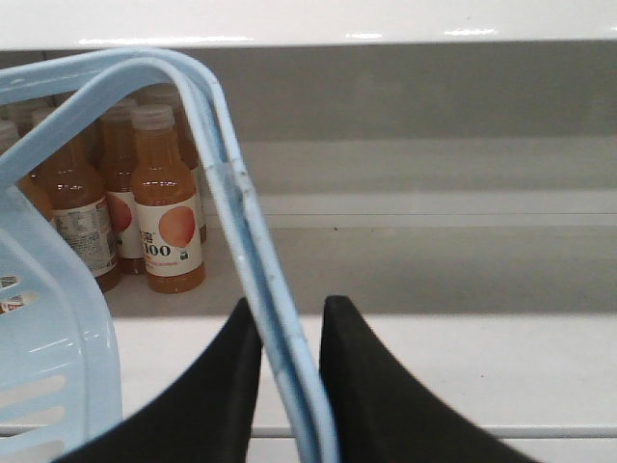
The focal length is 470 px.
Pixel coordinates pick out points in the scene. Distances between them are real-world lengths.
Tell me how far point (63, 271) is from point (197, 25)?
0.13 m

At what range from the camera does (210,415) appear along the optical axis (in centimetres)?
6.8

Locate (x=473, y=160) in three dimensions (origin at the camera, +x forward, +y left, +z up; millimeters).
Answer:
(617, -232, 69)

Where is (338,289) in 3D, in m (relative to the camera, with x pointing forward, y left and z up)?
(0.504, -0.047, -0.081)

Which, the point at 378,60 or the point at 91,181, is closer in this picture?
the point at 91,181

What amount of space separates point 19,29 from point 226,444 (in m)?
0.23

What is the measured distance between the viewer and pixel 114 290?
0.51 meters

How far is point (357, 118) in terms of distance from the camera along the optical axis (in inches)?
22.55

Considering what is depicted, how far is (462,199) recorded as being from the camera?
0.64 m

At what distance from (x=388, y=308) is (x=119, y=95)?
15.15 inches

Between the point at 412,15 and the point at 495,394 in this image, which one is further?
the point at 495,394

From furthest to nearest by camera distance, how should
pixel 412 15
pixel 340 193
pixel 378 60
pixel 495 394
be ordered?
pixel 340 193 > pixel 378 60 > pixel 495 394 > pixel 412 15

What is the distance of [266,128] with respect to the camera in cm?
57.9

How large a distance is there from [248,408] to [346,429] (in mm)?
17

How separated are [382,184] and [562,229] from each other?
9.22 inches

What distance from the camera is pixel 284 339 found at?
0.10m

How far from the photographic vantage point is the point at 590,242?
58.0 cm

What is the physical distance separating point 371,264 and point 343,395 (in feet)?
1.54

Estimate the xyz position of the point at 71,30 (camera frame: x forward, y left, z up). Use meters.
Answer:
(0.221, 0.103, 0.085)

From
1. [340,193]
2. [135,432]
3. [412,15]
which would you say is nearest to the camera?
[135,432]

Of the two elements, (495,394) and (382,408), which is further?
(495,394)

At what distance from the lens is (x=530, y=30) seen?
221 millimetres

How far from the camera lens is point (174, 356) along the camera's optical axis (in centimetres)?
42.8
